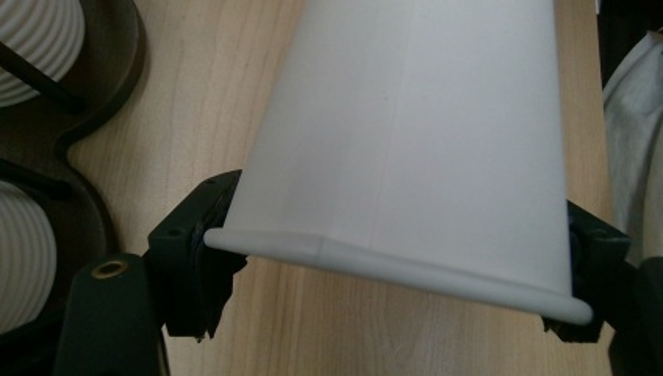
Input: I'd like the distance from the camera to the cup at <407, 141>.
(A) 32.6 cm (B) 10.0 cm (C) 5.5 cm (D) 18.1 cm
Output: (C) 5.5 cm
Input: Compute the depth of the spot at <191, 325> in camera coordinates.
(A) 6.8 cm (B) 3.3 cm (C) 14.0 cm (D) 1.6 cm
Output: (A) 6.8 cm
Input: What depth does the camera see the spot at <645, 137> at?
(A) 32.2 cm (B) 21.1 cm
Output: (B) 21.1 cm
